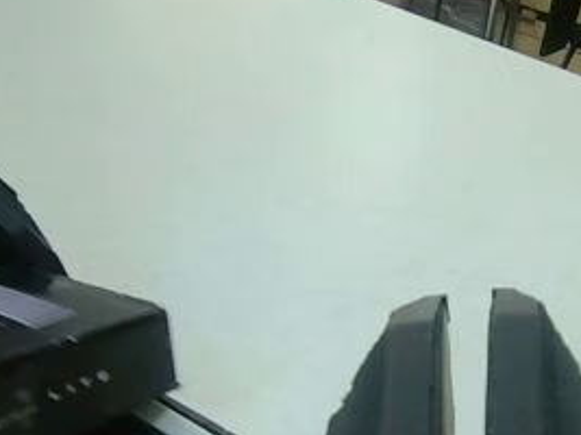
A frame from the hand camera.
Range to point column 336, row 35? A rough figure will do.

Estimated at 0.64 meters.

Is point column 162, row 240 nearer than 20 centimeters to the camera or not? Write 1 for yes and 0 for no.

0

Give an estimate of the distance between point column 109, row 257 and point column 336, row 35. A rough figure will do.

Roughly 0.42 meters.

